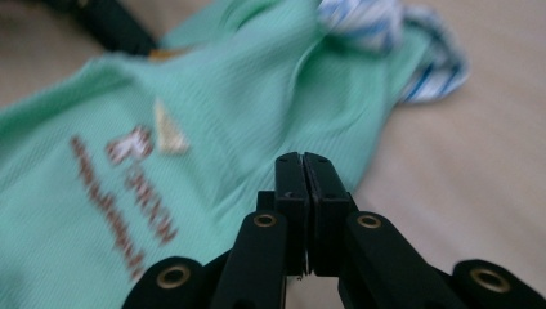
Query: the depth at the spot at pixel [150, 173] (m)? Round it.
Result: 0.13 m.
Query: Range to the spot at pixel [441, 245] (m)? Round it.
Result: 0.12 m.
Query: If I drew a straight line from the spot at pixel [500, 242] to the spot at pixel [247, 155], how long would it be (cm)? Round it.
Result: 11 cm.
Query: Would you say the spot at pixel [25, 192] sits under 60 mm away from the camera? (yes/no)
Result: No.
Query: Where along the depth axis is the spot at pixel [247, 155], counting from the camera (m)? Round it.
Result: 0.11 m.
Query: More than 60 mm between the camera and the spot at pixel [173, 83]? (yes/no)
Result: Yes.
